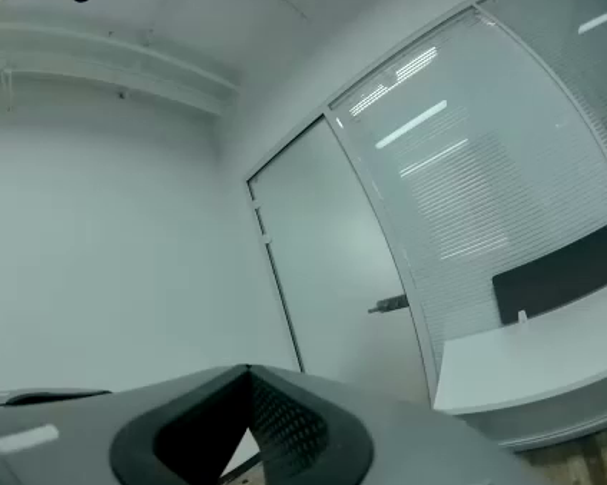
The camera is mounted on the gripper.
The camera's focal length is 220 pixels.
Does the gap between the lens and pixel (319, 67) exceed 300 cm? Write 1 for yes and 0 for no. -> 0
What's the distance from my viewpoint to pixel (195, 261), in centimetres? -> Approx. 147.5 cm.
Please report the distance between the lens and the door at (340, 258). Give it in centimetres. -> Approx. 136.2 cm.
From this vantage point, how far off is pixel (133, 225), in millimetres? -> Approx. 1199 mm.
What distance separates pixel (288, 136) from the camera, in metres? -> Approx. 1.591 m.
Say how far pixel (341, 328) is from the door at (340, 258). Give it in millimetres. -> Approx. 441 mm.
